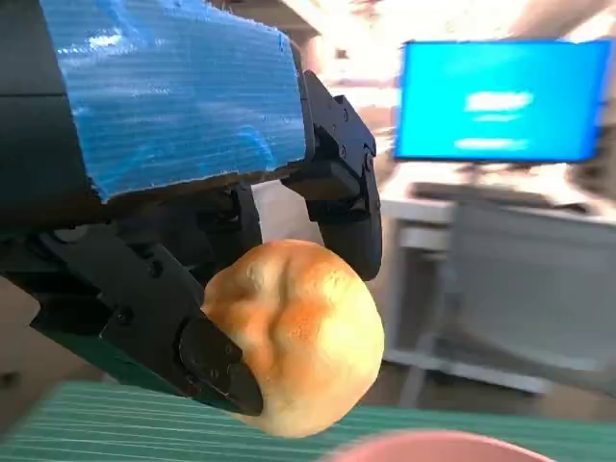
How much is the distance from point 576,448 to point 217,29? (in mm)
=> 419
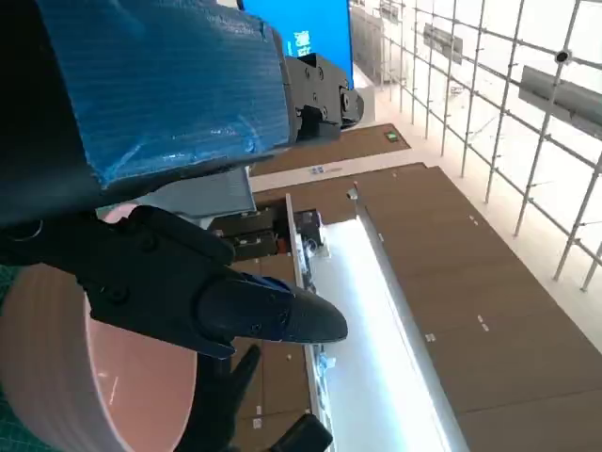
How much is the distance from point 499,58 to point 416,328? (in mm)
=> 2754
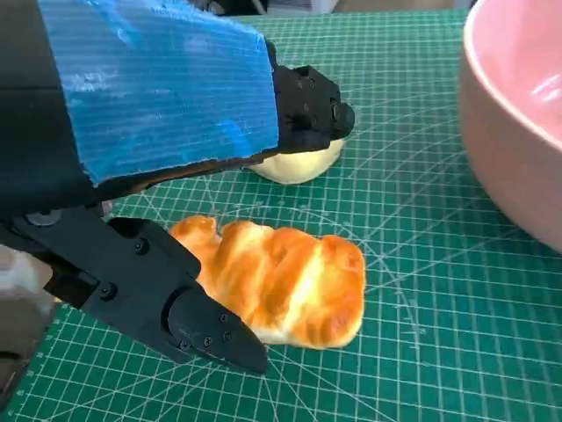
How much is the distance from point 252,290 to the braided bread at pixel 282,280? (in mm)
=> 15
